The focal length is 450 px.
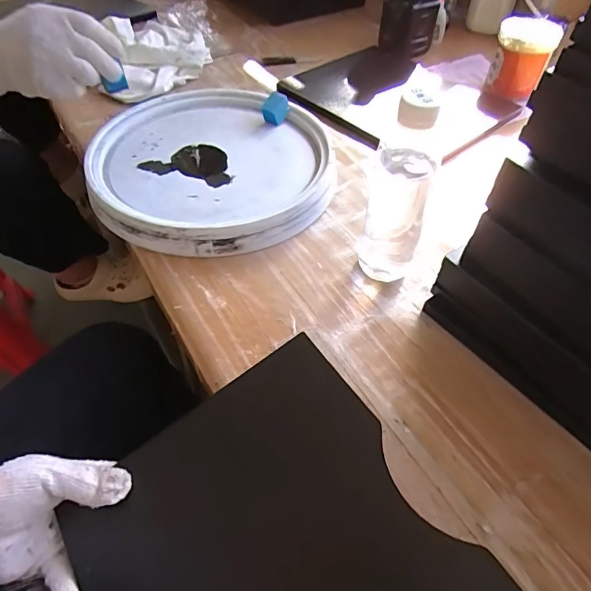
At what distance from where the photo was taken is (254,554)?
358 millimetres

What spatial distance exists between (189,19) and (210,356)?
0.821m

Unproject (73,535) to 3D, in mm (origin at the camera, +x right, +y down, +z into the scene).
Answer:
(-167, 180, 335)

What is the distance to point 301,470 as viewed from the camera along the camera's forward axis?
1.219 ft

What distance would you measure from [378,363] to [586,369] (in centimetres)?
16.1

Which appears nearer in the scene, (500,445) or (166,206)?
(500,445)

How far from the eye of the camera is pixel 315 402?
0.371m

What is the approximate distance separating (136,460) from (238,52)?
699mm

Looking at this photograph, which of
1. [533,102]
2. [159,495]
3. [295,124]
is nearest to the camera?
[533,102]

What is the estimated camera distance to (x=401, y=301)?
443mm

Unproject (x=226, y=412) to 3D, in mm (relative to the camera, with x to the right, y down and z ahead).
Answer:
(-57, 96, 366)

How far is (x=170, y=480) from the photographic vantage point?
356 mm

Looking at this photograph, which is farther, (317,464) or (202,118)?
(202,118)

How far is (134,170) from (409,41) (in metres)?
0.532

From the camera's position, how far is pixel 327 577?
0.354 metres

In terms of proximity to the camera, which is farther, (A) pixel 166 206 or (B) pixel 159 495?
(A) pixel 166 206

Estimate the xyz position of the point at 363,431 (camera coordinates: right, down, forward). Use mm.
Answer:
(56, 113, 370)

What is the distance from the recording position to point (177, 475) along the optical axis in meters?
0.357

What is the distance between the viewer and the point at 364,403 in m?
0.372

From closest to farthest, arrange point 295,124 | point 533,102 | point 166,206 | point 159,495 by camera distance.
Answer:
point 533,102
point 159,495
point 166,206
point 295,124

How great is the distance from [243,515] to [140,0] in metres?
1.106

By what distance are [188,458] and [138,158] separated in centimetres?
36.7

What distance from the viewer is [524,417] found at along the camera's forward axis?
36.7 centimetres
